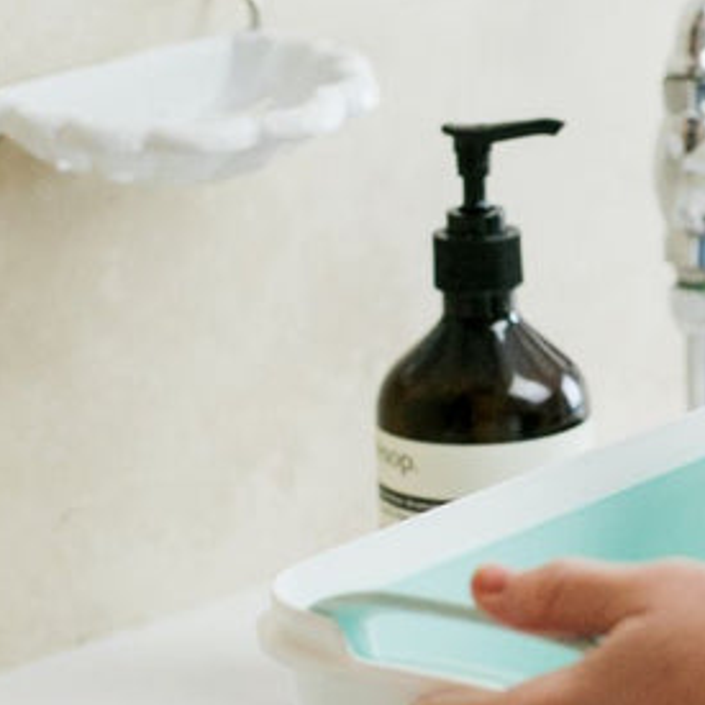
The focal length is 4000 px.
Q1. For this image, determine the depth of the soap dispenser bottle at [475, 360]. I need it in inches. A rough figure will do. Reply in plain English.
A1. Relative to the camera, the soap dispenser bottle at [475, 360] sits at a depth of 55 inches.

